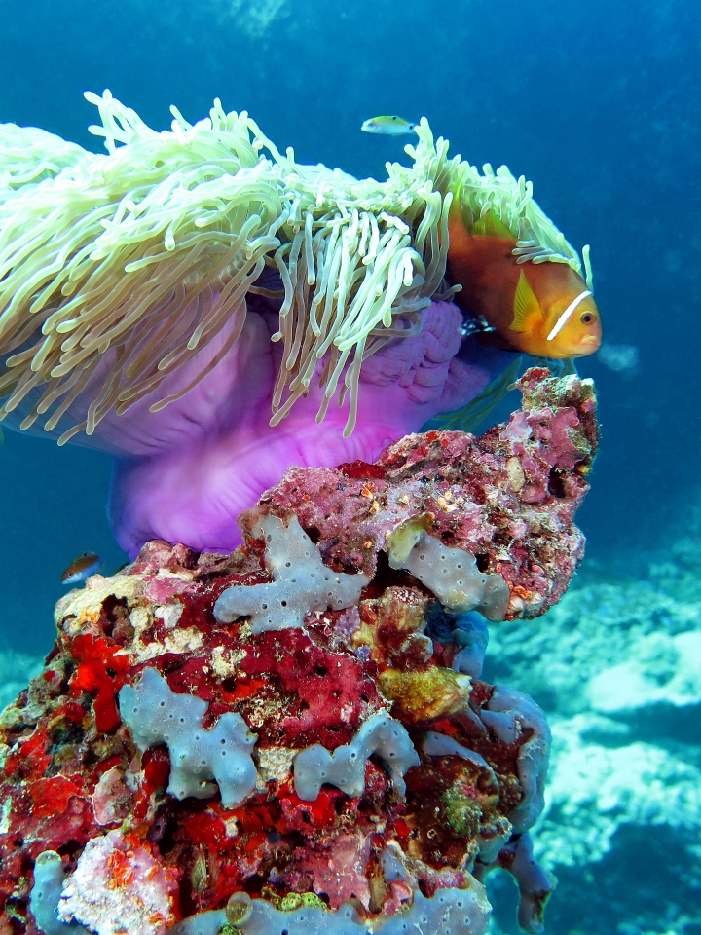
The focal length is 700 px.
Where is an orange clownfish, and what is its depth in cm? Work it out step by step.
Pixel: (520, 293)
Endpoints: (448, 231), (592, 352)
Size in pixels = √((592 − 448)² + (352 − 231)²) = 188 px
Physical size ≈ 7.8 cm
Depth = focal length × physical size / size in pixels = 700 × 7.8 / 188 = 29.0 cm
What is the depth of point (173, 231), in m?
0.23
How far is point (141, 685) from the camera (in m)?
0.19
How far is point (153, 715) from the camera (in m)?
0.19
